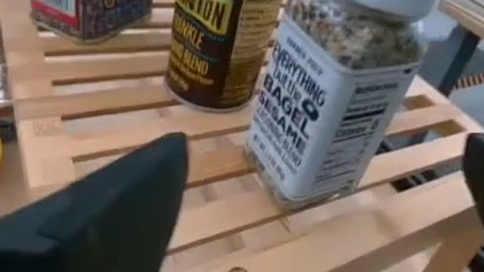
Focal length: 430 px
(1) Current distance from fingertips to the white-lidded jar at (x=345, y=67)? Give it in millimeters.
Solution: 39
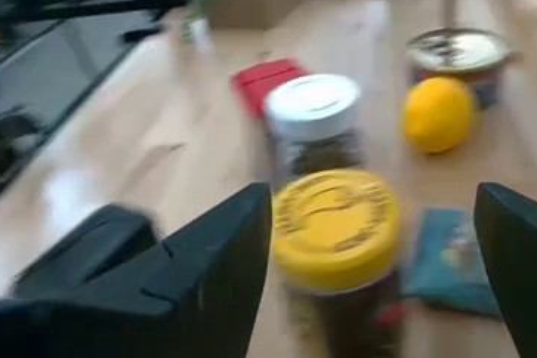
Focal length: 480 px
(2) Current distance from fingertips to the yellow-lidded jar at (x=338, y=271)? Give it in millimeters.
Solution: 52
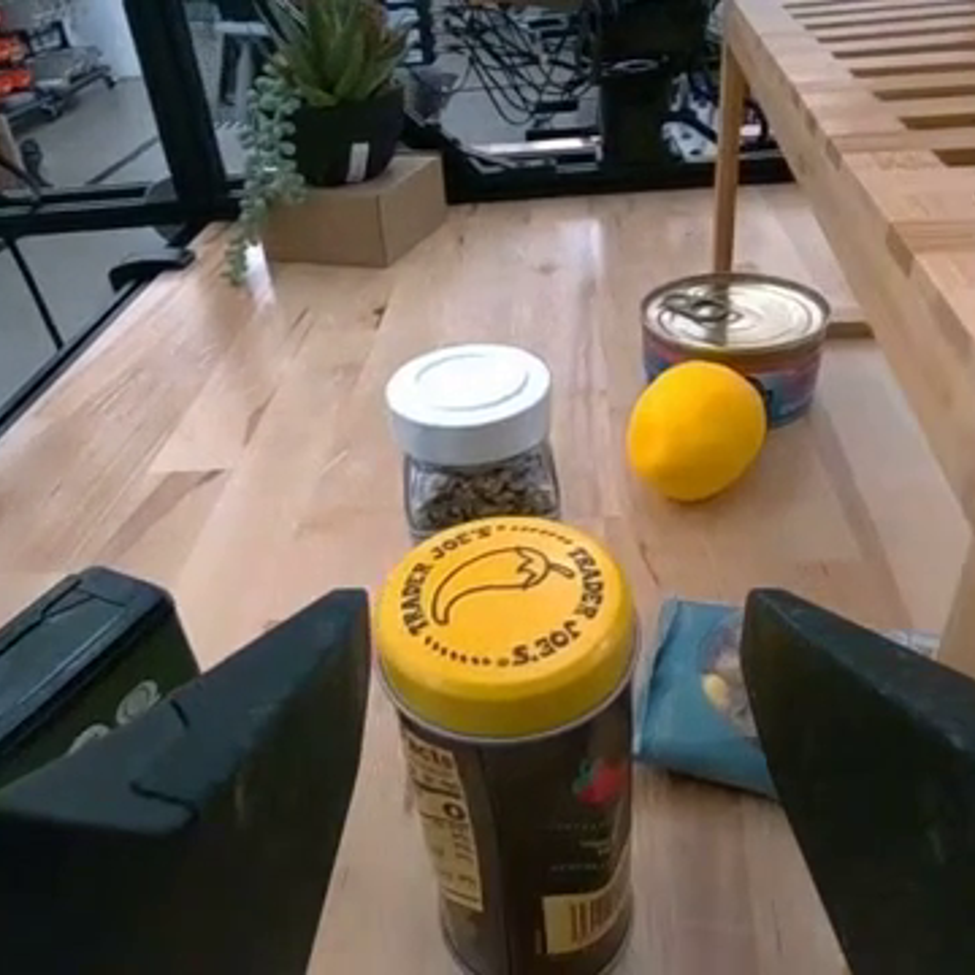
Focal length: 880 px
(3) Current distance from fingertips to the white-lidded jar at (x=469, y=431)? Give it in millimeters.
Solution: 118
